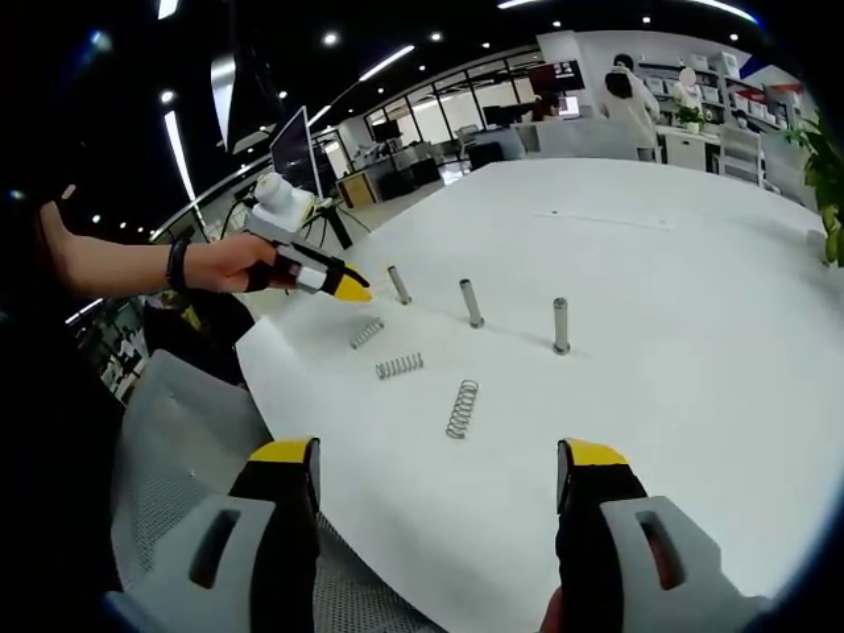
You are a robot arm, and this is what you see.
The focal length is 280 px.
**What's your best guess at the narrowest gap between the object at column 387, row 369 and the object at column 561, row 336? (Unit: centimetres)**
13.7 centimetres.

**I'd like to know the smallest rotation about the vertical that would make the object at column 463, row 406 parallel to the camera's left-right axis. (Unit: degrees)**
68 deg.

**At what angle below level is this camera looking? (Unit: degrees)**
34 deg.

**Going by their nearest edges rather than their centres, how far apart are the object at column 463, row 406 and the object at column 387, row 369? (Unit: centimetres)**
5.7 centimetres.

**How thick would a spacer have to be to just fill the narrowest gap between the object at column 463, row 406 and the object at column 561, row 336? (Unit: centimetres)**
8.0 centimetres.

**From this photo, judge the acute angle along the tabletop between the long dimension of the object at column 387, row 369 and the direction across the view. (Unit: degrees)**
7 deg.

